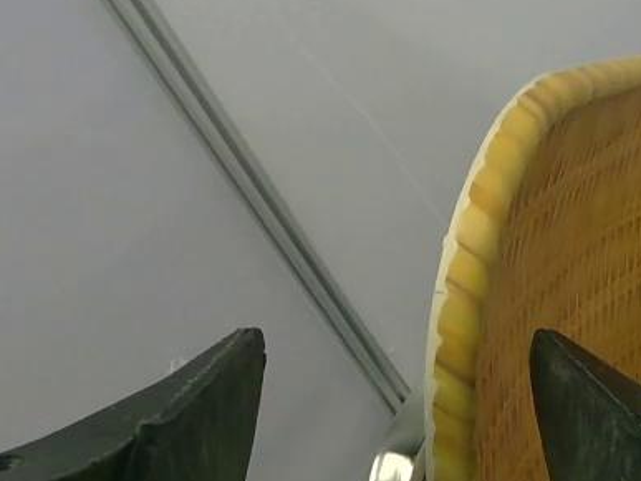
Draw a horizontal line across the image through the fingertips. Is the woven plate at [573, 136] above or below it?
above

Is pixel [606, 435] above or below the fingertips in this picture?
below

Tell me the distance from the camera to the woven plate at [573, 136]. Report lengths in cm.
17.3

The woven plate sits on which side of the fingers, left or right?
right

